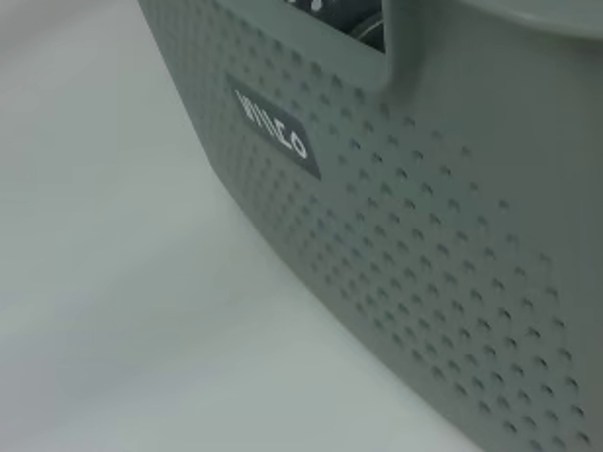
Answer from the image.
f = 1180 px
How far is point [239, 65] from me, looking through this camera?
36.5 centimetres
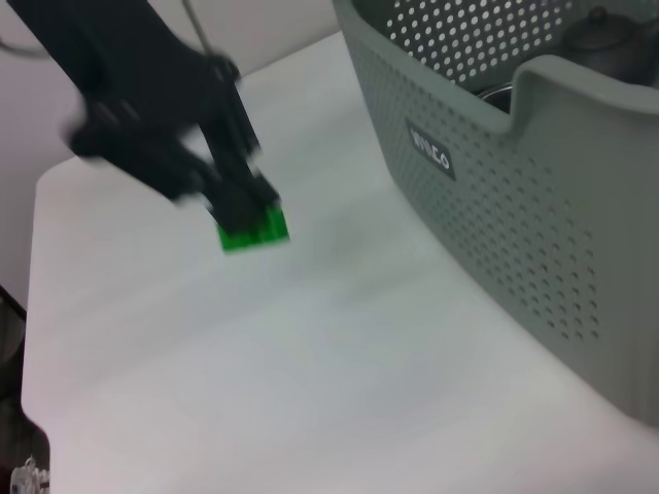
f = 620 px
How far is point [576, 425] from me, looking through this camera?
31.9 centimetres
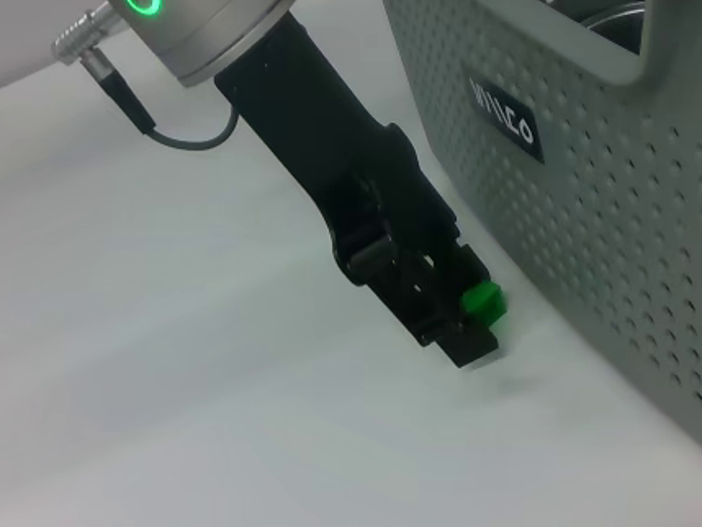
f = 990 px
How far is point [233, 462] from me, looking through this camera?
40.7 centimetres
